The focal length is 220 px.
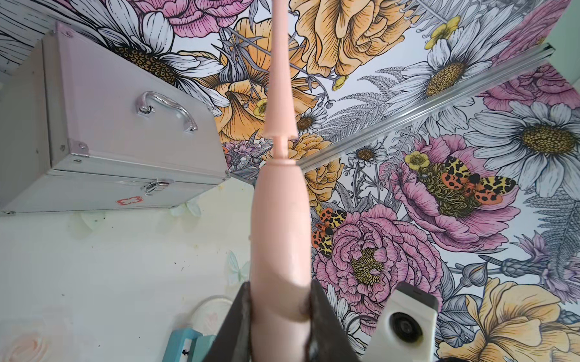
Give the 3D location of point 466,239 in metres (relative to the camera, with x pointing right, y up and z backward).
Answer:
(0.472, -0.146, -0.603)

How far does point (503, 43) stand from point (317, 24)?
1.736 ft

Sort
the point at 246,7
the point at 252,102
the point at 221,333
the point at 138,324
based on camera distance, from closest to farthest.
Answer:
the point at 221,333, the point at 246,7, the point at 138,324, the point at 252,102

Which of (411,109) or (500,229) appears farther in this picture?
(411,109)

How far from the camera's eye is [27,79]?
0.237 meters

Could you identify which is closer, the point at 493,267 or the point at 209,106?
the point at 209,106

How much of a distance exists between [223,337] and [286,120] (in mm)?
73

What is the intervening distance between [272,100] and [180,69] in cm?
37.7

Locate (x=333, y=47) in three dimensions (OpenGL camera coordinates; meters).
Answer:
(0.087, 0.252, -0.428)

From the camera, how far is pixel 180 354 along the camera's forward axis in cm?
35.2

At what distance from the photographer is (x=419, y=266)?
2.077 ft

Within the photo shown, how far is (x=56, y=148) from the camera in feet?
0.656

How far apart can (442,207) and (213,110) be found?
0.668m

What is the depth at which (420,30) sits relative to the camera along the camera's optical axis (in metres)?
0.453

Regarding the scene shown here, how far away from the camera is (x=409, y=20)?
423 millimetres

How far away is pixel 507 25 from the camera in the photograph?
51.0 cm

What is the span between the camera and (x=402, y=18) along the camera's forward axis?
0.414 m

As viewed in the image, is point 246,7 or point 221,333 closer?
point 221,333

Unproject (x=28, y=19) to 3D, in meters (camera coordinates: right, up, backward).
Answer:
(-0.337, 0.195, -0.257)

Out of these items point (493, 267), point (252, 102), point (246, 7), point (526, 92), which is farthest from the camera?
point (526, 92)

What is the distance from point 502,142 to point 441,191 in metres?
0.195

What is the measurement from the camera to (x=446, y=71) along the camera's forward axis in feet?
1.947

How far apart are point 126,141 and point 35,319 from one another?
22.1 centimetres
